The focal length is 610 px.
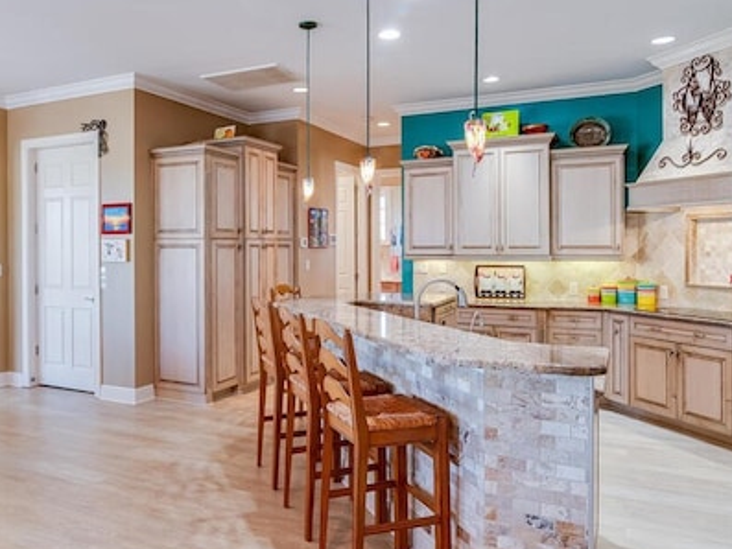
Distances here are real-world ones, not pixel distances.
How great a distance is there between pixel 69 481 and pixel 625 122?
5.24 meters

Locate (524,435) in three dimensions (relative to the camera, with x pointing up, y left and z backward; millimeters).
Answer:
(-568, -554, -2259)

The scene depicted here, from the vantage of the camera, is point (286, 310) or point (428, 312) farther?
point (428, 312)

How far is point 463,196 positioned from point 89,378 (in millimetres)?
3920

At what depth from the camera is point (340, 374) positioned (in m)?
2.42

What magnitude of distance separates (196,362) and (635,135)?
435 cm

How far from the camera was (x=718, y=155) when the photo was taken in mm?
4503

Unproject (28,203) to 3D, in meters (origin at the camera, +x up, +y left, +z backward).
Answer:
(0.69, 3.27, -5.62)

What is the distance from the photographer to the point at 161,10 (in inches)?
143

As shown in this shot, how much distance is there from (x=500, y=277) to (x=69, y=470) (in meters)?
4.09

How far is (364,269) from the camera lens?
8632mm

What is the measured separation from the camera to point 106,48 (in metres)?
4.35

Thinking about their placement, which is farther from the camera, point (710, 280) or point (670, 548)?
point (710, 280)

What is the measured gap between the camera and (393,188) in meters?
10.3

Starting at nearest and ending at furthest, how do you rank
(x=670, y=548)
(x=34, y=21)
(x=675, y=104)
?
(x=670, y=548) → (x=34, y=21) → (x=675, y=104)

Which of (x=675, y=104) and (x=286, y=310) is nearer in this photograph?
(x=286, y=310)

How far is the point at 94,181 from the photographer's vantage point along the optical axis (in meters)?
5.39

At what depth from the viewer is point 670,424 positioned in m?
4.95

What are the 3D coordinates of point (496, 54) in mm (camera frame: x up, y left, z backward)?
(1690, -988, -4717)

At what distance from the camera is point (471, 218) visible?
5.86 metres

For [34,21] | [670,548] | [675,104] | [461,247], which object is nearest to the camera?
[670,548]

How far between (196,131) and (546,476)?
4.87 meters

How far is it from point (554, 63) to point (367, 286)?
15.0 feet
